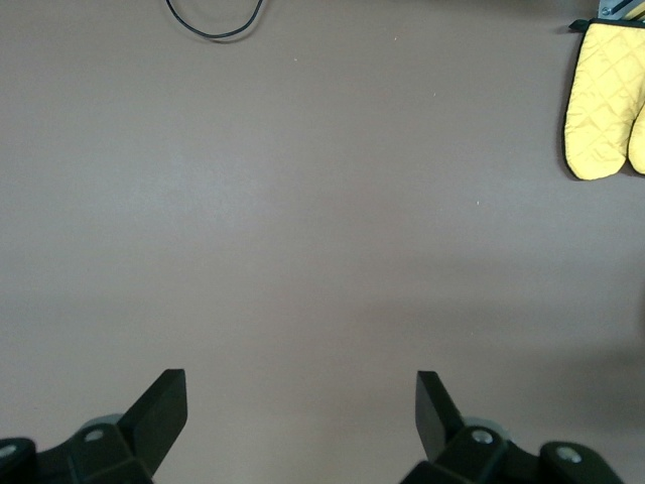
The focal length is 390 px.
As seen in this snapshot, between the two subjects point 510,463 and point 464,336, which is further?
point 464,336

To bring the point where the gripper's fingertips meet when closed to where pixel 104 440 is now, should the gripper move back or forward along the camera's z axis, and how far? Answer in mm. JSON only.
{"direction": "back", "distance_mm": 62}

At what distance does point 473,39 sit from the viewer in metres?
0.59

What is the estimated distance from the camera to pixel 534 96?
597 millimetres

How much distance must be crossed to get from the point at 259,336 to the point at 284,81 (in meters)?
0.40

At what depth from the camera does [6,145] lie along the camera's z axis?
60.0cm

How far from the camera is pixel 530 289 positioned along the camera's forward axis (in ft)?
2.01

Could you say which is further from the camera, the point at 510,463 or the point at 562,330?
the point at 562,330

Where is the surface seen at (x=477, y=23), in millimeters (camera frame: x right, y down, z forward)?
(231, -339, 590)

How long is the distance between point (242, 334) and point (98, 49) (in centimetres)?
49.0

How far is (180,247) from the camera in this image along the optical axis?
609mm

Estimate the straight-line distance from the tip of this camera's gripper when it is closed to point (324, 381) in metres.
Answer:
0.48

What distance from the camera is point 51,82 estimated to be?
0.59m

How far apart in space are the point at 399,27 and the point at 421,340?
48.4 cm

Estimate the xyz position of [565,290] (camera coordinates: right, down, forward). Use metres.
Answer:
(0.381, 0.071, 0.614)

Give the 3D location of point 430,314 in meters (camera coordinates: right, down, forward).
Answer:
(0.166, 0.107, 0.615)

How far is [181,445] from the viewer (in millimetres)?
628

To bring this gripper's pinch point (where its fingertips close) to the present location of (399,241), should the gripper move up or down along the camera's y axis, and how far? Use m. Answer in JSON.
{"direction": "up", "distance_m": 0.070}

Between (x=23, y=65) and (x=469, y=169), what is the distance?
702 mm

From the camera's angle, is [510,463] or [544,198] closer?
[510,463]

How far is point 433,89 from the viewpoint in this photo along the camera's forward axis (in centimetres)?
59.6

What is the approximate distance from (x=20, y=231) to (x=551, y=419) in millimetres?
898

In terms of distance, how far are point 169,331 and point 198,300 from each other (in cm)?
6.7

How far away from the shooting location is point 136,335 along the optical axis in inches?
24.31

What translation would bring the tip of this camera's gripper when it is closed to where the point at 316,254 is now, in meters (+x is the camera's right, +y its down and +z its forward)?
(-0.003, -0.049, 0.445)
